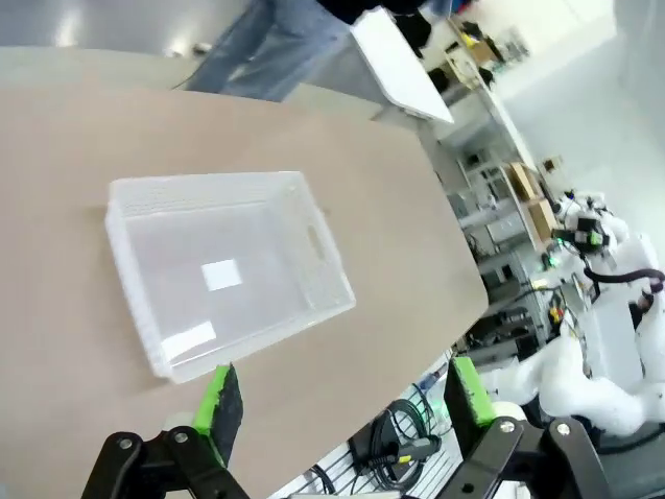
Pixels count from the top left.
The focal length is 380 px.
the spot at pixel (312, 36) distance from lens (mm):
940
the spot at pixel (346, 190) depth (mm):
896
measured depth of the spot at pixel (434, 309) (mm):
1012
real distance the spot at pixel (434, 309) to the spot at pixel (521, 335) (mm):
1553
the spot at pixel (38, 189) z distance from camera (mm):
349
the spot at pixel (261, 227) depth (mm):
631
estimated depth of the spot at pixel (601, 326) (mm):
2560
